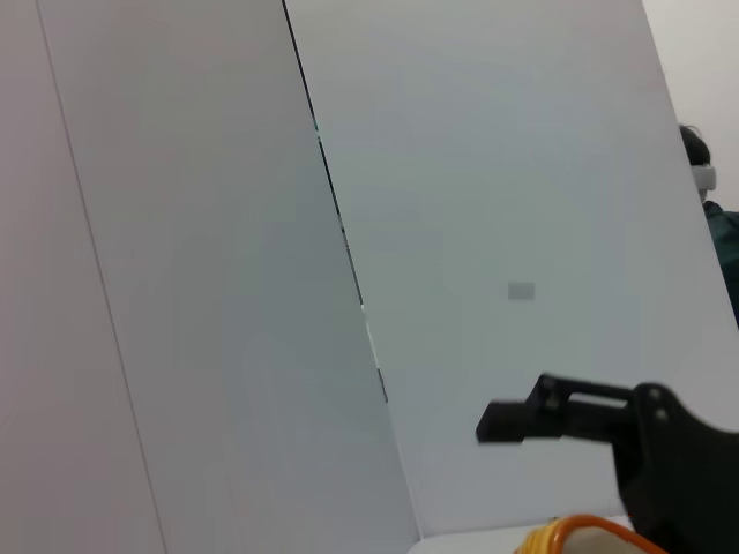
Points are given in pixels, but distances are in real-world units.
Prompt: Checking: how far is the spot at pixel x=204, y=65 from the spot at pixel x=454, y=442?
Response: Just about 51.1 centimetres.

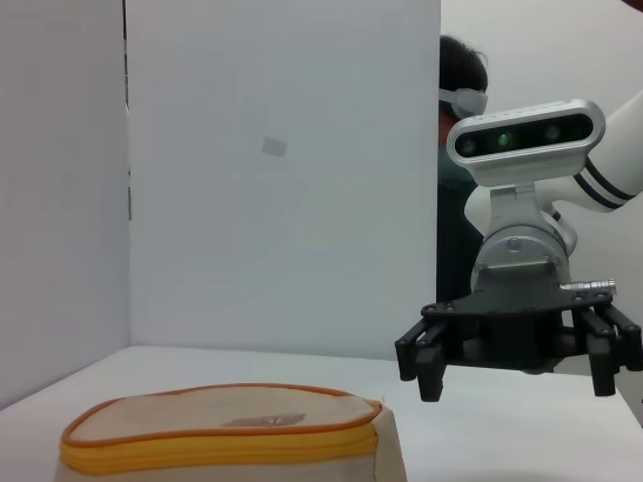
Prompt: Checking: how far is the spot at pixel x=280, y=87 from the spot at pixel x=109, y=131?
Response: Just about 22.0 centimetres.

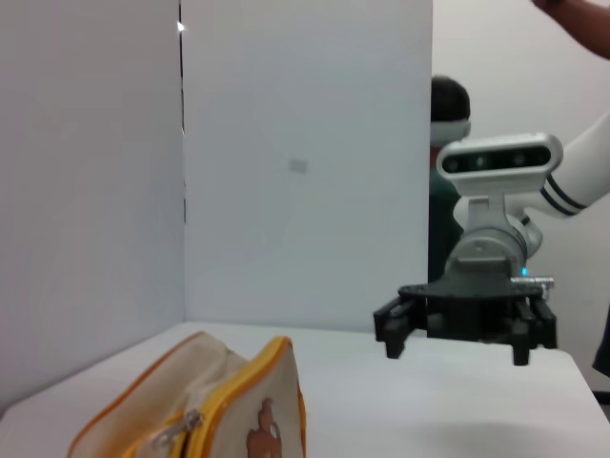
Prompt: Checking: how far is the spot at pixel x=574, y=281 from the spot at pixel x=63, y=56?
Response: Just about 165.8 centimetres.

